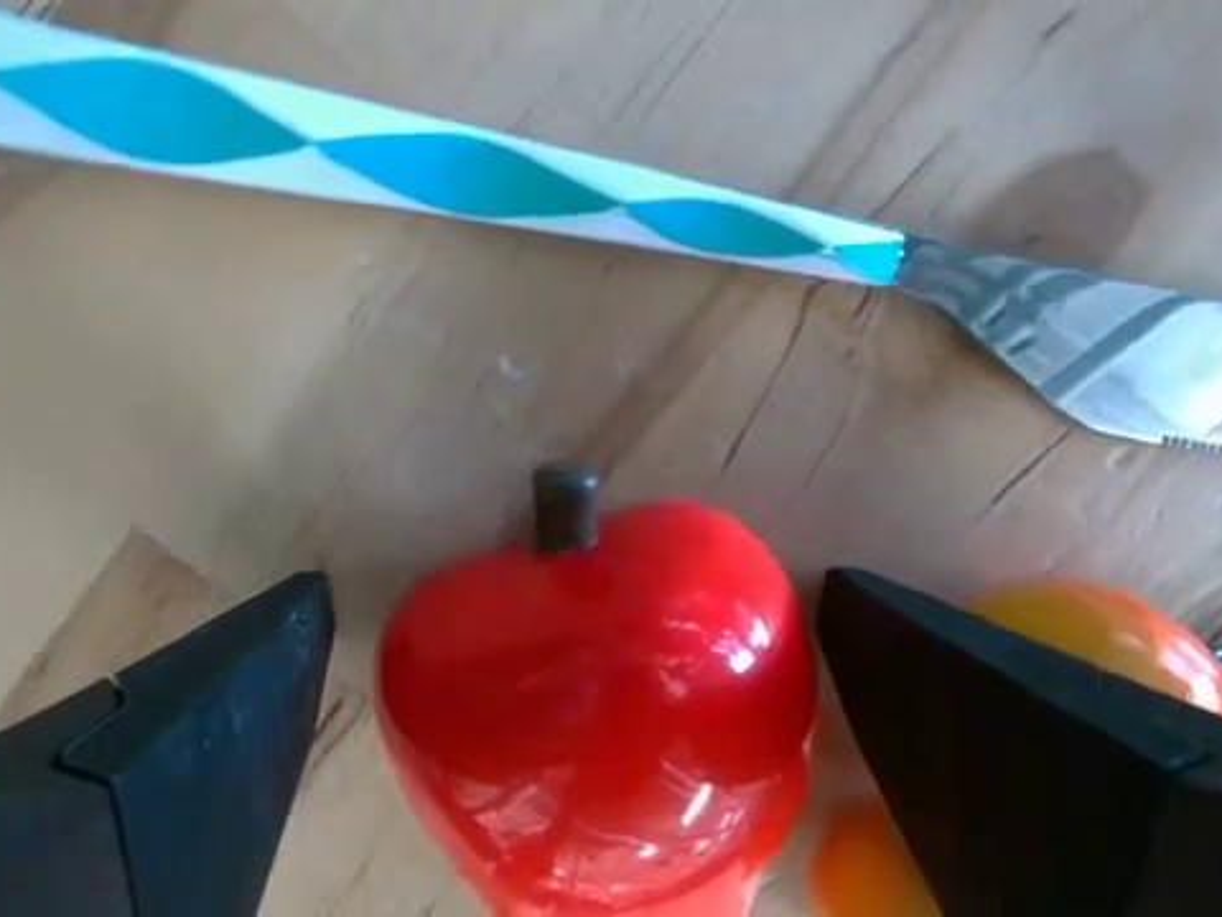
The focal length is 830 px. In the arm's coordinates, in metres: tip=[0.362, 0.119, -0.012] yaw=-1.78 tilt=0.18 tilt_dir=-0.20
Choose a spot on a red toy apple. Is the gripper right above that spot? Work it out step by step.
Red toy apple: pixel (599, 668)
Going straight down, the gripper lands at: (592, 598)
Error right in the picture ≈ -0.001 m
Error up in the picture ≈ 0.002 m
Picture right, in the arm's axes = (cos(yaw), sin(yaw)) = (cos(-1.78), sin(-1.78)) = (-0.208, -0.978)
Picture up, in the arm's axes = (-sin(yaw), cos(yaw)) = (0.978, -0.208)
Move = error right * picture right + error up * picture up = -0.001 * (-0.208, -0.978) + 0.002 * (0.978, -0.208) = (0.002, 0.001) m
Goal = tip + move = (0.362, 0.119) + (0.002, 0.001) = (0.364, 0.120) m
Distance to move = sqrt(0.002^2 + 0.001^2) = 0.002 m
Lined up (within 0.02 m)? 0.002 < 0.02, so yes
